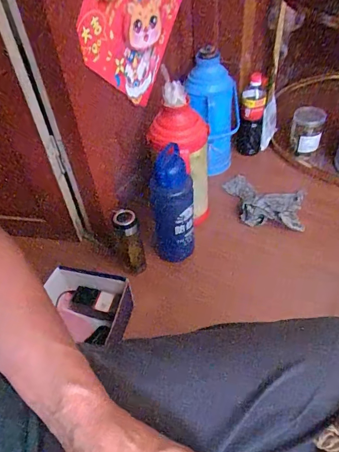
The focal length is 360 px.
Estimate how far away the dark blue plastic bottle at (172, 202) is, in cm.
89.9
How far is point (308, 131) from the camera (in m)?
1.142
